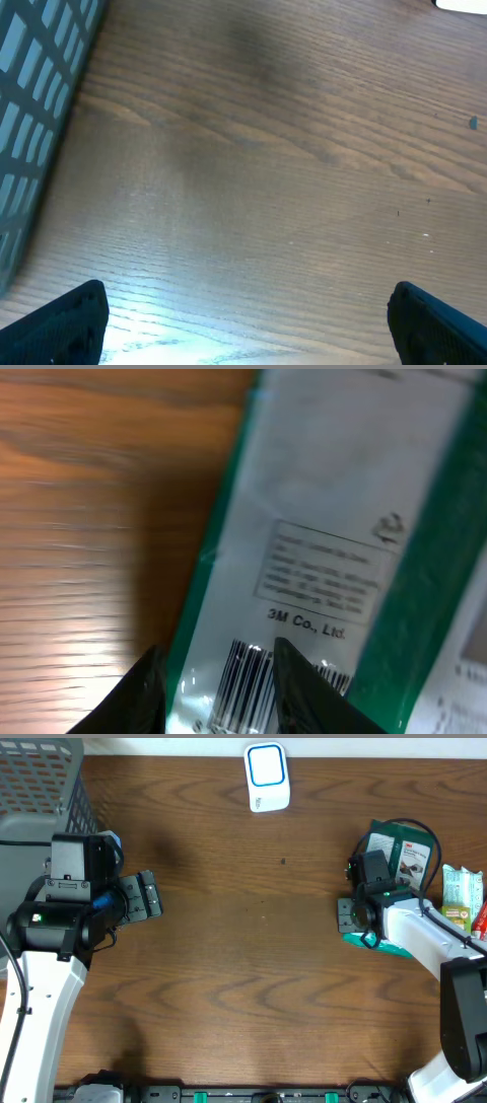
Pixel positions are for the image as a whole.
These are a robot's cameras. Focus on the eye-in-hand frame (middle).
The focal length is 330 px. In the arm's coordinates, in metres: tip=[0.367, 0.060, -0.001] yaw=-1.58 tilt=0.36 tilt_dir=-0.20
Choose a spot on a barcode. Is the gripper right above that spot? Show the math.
Barcode: pixel (244, 667)
Going straight down, the gripper lands at: (210, 665)
Offset right in the picture ≈ 0.009 m
Offset up in the picture ≈ 0.000 m
Picture right, in the arm's axes = (cos(yaw), sin(yaw)) = (cos(-1.58), sin(-1.58)) = (-0.009, -1.000)
Picture up, in the arm's axes = (-sin(yaw), cos(yaw)) = (1.000, -0.009)
Move = offset right × picture right + offset up × picture up = 0.009 × (-0.009, -1.000) + 0.000 × (1.000, -0.009) = (0.000, -0.009) m
New position = tip + move = (0.367, 0.060) + (0.000, -0.009) = (0.367, 0.051) m
Length of the move = √(0.000² + (-0.009)²) = 0.009 m
Lined up (within 0.02 m)? 0.009 < 0.02, so yes
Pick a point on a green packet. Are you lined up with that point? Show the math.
Green packet: pixel (336, 521)
Going straight down, the gripper lands at: (210, 665)
Offset right in the picture ≈ 0.036 m
Offset up in the picture ≈ 0.043 m
Picture right, in the arm's axes = (cos(yaw), sin(yaw)) = (cos(-1.58), sin(-1.58)) = (-0.009, -1.000)
Picture up, in the arm's axes = (-sin(yaw), cos(yaw)) = (1.000, -0.009)
Move = offset right × picture right + offset up × picture up = 0.036 × (-0.009, -1.000) + 0.043 × (1.000, -0.009) = (0.043, -0.036) m
New position = tip + move = (0.367, 0.060) + (0.043, -0.036) = (0.410, 0.024) m
Length of the move = √(0.043² + (-0.036)²) = 0.056 m
Lined up (within 0.02 m)? 0.056 ≥ 0.02, so no
